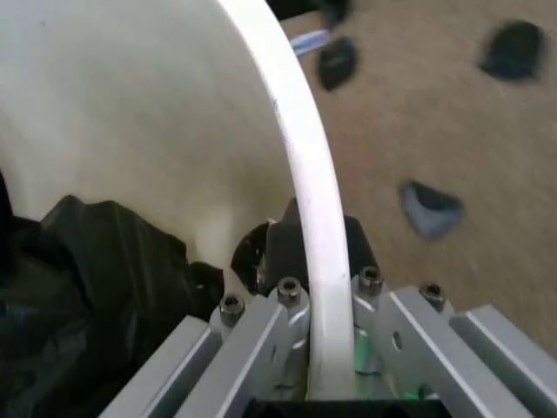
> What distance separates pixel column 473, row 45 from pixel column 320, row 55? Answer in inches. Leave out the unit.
7.7
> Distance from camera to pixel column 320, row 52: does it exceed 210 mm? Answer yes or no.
Yes.
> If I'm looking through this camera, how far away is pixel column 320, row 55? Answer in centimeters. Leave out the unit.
42.7
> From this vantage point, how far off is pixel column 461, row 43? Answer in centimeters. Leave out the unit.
35.4
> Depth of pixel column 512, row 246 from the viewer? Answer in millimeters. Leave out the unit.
295
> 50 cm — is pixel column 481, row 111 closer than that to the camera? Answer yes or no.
Yes.
